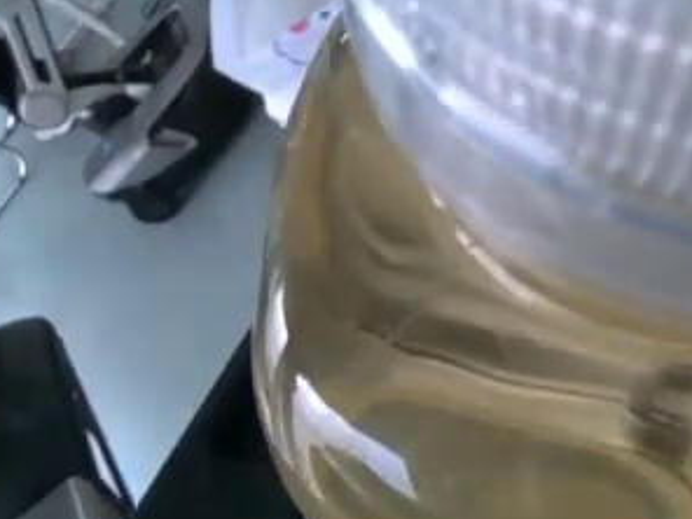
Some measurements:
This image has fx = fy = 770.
Give the depth of pixel column 220, row 101 relative to the camera.
A) 1.9 meters B) 1.0 meters
=> A
How far is pixel column 171, row 115 to pixel column 73, row 501?
A) 1.0 meters B) 0.5 meters C) 1.5 meters D) 0.7 meters
=> C
Depth check: is pixel column 171, row 183 in front of pixel column 274, row 24 from the camera's point of view?
A) No B) Yes
=> A
Compute the depth of pixel column 171, row 115 in camera coordinates.
A) 6.9 meters B) 1.9 meters C) 13.0 meters D) 3.6 meters
=> B
From this vantage point, how far off is pixel column 73, row 501?
A) 0.8 meters B) 0.5 meters
=> B
